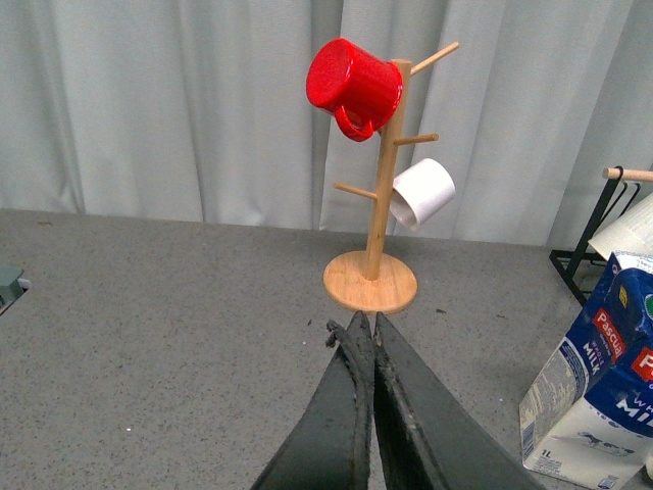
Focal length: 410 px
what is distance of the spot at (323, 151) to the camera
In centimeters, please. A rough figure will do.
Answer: Depth: 63 cm.
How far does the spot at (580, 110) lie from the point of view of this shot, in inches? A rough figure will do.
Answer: Around 22 in.
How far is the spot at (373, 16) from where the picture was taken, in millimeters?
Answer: 517 mm, roughly.
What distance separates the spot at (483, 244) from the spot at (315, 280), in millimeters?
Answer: Around 307 mm, point to point.
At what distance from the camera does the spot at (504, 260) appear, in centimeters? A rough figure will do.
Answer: The depth is 65 cm.
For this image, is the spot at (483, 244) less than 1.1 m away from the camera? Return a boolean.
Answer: true
